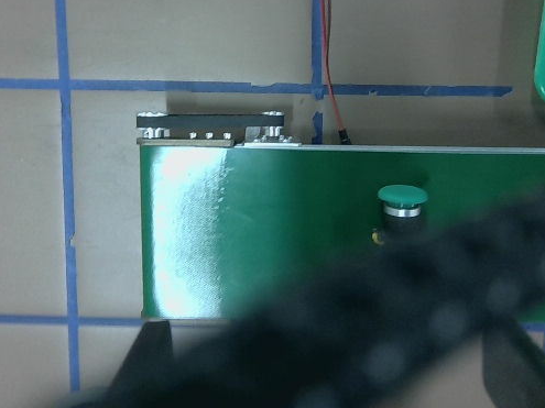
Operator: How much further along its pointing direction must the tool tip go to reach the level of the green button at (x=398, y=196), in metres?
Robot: 0.247
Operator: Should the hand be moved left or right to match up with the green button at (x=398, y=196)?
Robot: right
